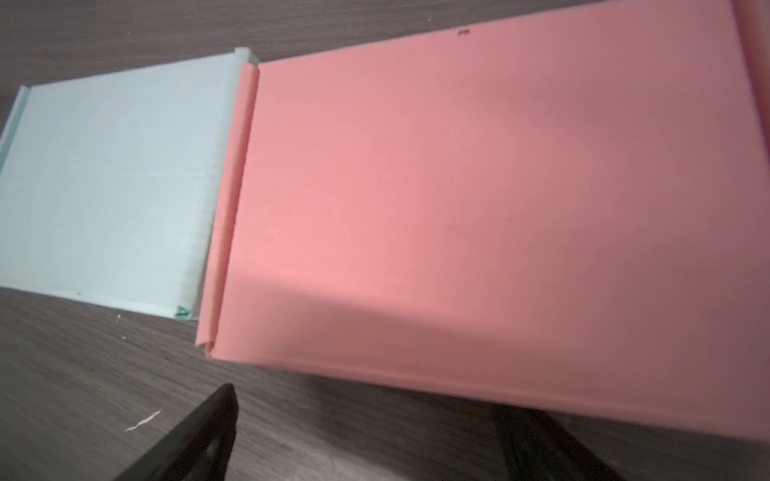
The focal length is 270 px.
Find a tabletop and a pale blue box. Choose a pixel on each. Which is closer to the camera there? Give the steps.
Tabletop: pixel (83, 375), depth ≈ 15.3 cm
Pale blue box: pixel (108, 178), depth ≈ 11.8 cm
Compare the depths: 11.8 < 15.3
Closer: pale blue box
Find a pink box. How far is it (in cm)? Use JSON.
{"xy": [479, 187], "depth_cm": 7.8}
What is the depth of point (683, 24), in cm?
7.3
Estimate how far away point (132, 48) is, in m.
0.206
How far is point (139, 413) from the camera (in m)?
0.138
